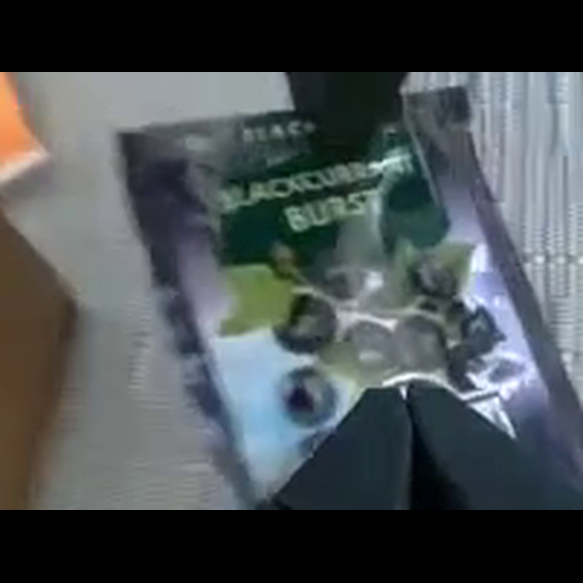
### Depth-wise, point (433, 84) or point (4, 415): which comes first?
Point (4, 415).

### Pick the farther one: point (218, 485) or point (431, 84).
Point (431, 84).

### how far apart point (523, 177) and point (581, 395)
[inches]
1.9 in.

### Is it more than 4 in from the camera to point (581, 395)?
Yes.

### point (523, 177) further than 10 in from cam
No.

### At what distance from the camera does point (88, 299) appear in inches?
7.4 in.

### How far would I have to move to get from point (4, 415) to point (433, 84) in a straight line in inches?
4.4 in.

